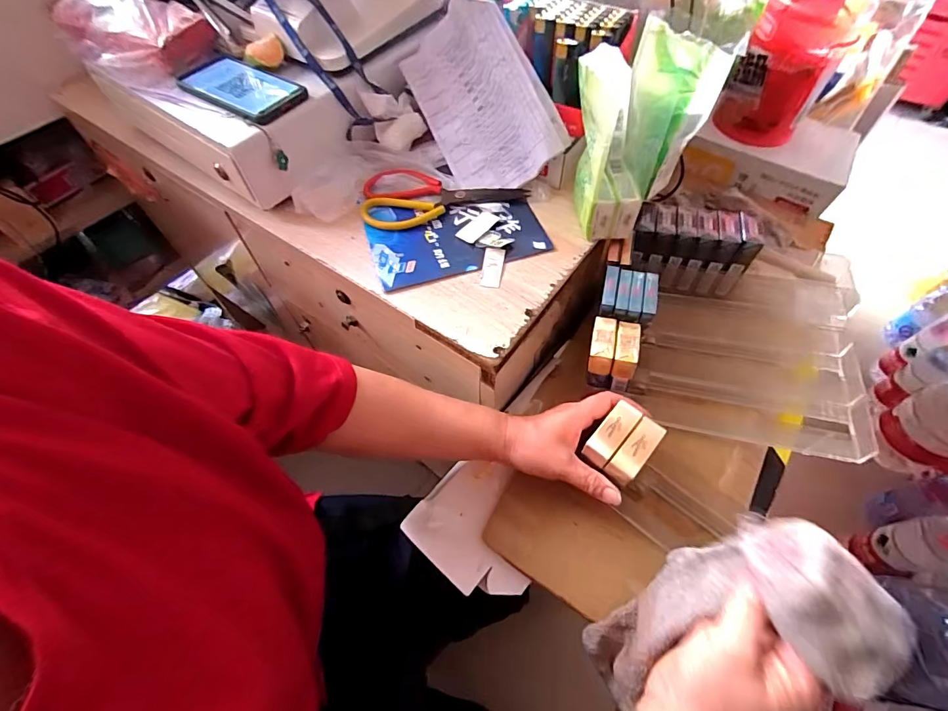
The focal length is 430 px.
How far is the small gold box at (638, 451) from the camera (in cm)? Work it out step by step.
Edge pixels: (657, 423), (613, 480)
True span across the line of sight ≈ 6.5 cm
Apparent span = √((657 - 613)² + (480 - 423)²) = 72 px
Depth = focal length × true span / apparent span = 430 × 6.5 / 72 = 38.8 cm
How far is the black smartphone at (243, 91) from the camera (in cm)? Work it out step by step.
Edge pixels: (177, 81), (308, 96)
True span across the line of sight ≈ 15.1 cm
Apparent span = √((308 - 177)² + (96 - 81)²) = 132 px
Depth = focal length × true span / apparent span = 430 × 15.1 / 132 = 49.2 cm
